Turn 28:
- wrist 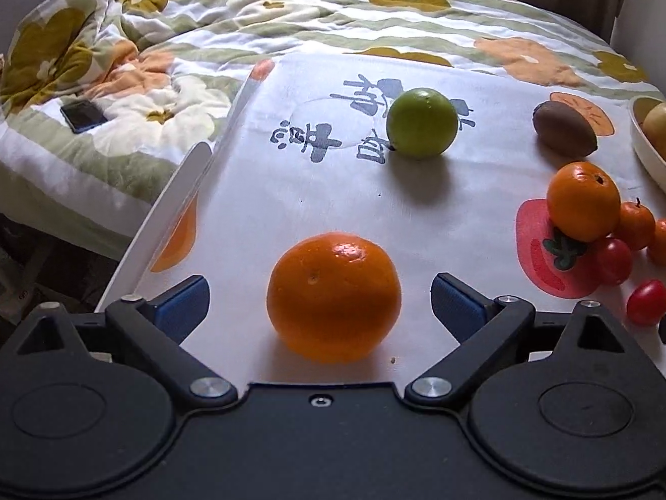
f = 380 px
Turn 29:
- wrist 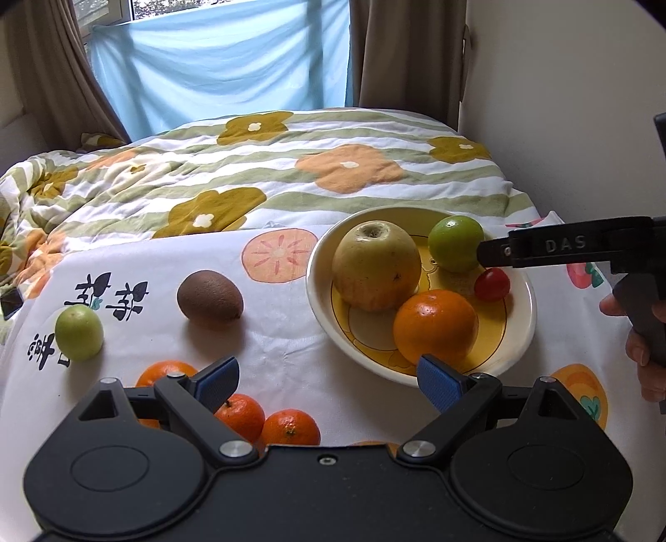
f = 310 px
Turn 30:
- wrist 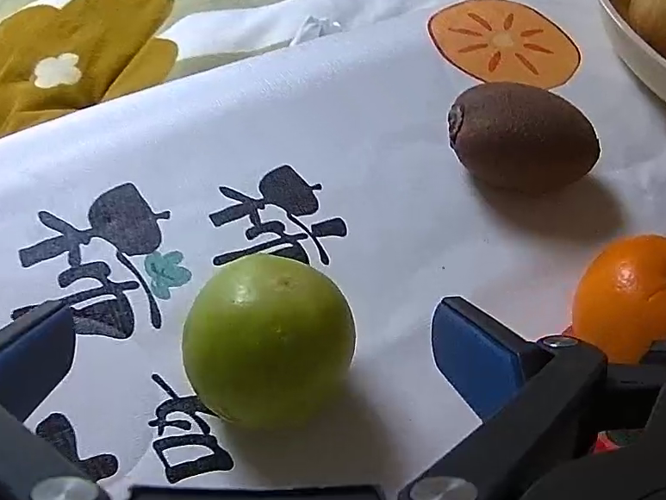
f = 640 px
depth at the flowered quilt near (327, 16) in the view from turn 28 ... 962mm
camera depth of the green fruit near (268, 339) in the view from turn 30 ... 173mm
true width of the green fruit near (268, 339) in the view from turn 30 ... 51mm
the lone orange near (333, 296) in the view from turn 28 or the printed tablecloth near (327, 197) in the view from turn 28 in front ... the lone orange
